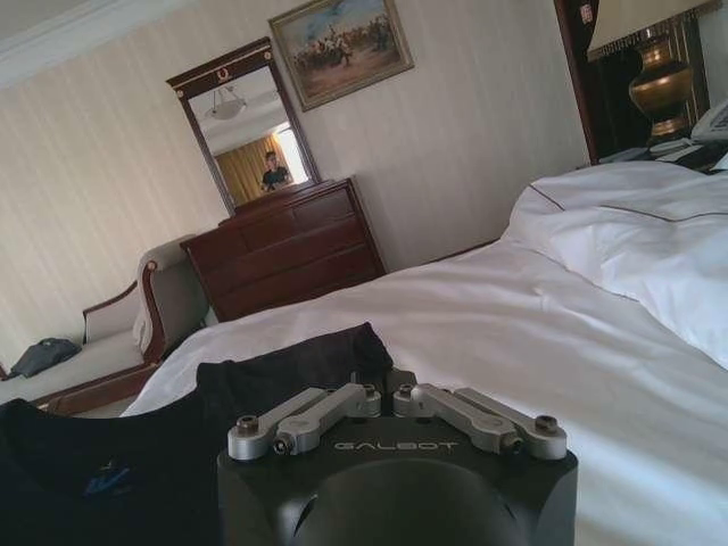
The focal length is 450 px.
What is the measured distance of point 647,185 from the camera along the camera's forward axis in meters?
0.918

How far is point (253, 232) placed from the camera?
2777 millimetres

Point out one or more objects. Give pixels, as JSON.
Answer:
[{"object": "black fabric", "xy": [284, 371]}]

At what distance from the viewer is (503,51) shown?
2882 millimetres

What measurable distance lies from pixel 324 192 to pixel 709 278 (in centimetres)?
235.2

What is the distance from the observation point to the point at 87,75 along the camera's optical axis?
3.010m

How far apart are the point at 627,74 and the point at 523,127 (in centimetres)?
64.7

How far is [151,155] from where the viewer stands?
10.306 feet

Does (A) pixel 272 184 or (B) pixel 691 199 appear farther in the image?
(A) pixel 272 184

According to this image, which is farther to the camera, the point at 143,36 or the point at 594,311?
the point at 143,36

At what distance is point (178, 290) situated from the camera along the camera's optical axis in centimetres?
287.5

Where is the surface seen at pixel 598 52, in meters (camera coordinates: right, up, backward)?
(0.959, 0.897, -1.771)

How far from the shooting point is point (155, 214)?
10.683 feet

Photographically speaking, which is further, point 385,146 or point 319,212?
point 385,146

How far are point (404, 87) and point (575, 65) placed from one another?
107.5 centimetres

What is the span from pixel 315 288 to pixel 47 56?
2.380 m

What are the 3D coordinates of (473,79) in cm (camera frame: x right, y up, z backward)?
(75.5, 130.6, -293.5)

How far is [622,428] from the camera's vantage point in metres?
0.426
